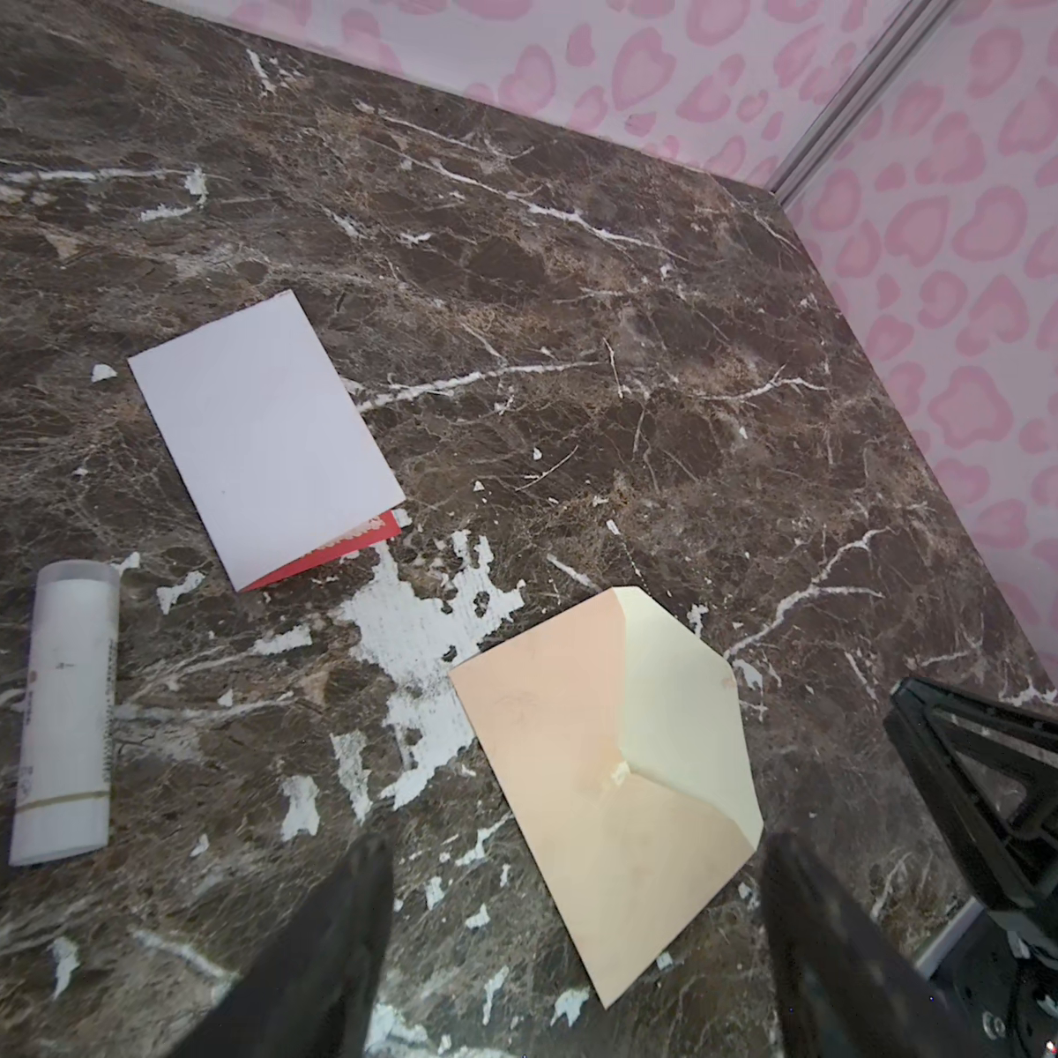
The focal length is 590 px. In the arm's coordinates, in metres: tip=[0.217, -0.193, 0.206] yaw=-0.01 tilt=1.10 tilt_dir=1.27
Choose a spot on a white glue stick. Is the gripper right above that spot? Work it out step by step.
White glue stick: at (63, 725)
Spot straight below the gripper: (335, 904)
Gap right in the image ~ -0.103 m
Gap up in the image ~ 0.049 m
Image right, in the arm's axes = (cos(yaw), sin(yaw)) = (cos(-0.01), sin(-0.01)) = (1.000, -0.010)
Image up, in the arm's axes = (-sin(yaw), cos(yaw)) = (0.010, 1.000)
Move = gap right * image right + gap up * image up = -0.103 * (1.000, -0.010) + 0.049 * (0.010, 1.000) = (-0.103, 0.050) m
Target = tip + move = (0.217, -0.193) + (-0.103, 0.050) = (0.114, -0.143) m
Length of the move = sqrt((-0.103)**2 + 0.050**2) = 0.114 m
Lined up (within 0.02 m)? 0.114 >= 0.02, so no
